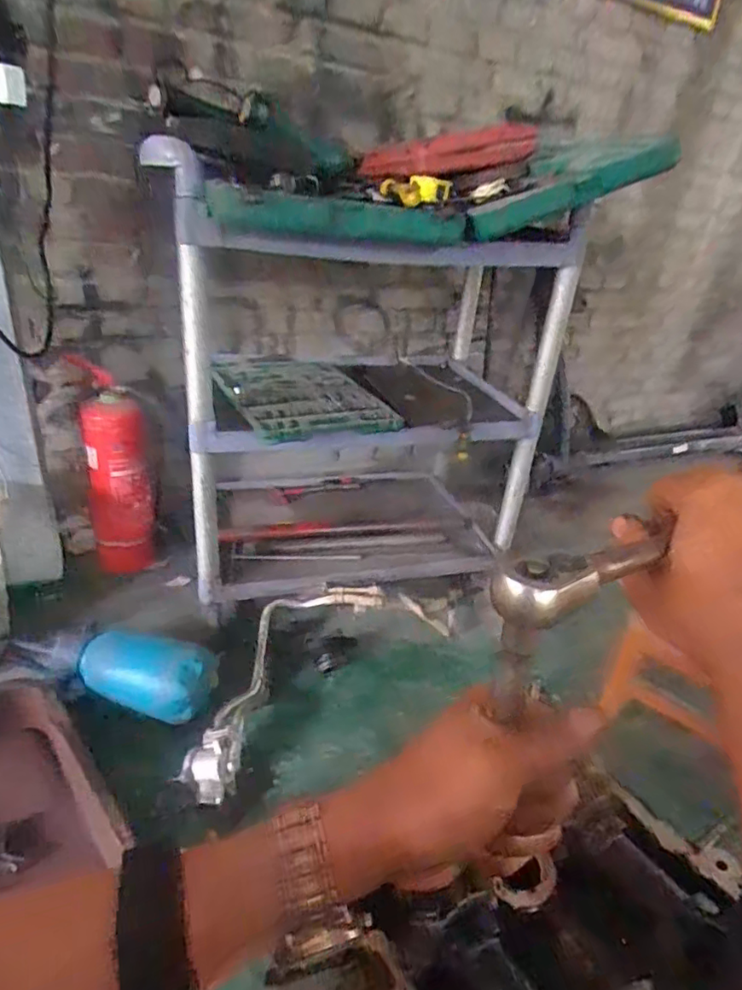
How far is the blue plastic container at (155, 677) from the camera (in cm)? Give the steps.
Edge pixels: (83, 649), (211, 695)
Physical size ≈ 23.5 cm
Size in the image = √((211 - 83)² + (695 - 649)²) = 136 px
Focal length ≈ 570 px
Depth = focal length × physical size / size in the image = 570 × 23.5 / 136 = 98.5 cm
